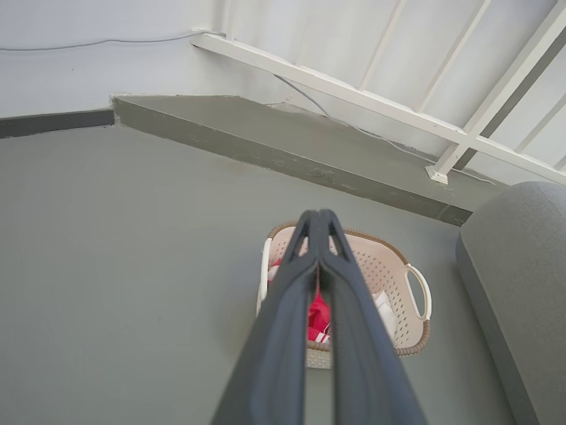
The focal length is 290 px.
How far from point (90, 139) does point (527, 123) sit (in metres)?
1.477

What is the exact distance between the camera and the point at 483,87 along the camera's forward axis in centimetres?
100.1

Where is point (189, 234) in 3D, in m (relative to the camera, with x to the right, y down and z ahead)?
(-0.199, 0.046, 0.635)

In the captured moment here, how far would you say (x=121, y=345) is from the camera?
0.464 m

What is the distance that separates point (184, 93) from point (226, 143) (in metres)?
0.216

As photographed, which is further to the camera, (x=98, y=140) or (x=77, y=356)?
(x=98, y=140)

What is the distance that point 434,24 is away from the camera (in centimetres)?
88.2

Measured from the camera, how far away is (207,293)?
22.00 inches

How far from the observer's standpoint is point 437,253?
0.823 m

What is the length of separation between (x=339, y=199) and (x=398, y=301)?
38.9 centimetres

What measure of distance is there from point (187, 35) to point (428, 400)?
39.09 inches

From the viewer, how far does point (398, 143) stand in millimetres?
1132

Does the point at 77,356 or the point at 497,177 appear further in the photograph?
the point at 497,177

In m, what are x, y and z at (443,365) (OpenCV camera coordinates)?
(0.335, 0.322, 0.575)

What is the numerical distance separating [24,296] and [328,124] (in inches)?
36.87

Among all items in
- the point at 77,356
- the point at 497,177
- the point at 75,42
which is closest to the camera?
the point at 77,356

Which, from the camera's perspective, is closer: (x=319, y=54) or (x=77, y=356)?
(x=77, y=356)

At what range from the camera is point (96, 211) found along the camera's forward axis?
0.611 m

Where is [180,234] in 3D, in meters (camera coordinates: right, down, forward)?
(-0.216, 0.046, 0.629)

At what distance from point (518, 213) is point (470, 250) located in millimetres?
147

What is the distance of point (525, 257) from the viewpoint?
53.2 centimetres

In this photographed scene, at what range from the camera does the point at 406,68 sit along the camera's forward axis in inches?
39.00

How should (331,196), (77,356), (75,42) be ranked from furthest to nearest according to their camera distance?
(331,196), (75,42), (77,356)
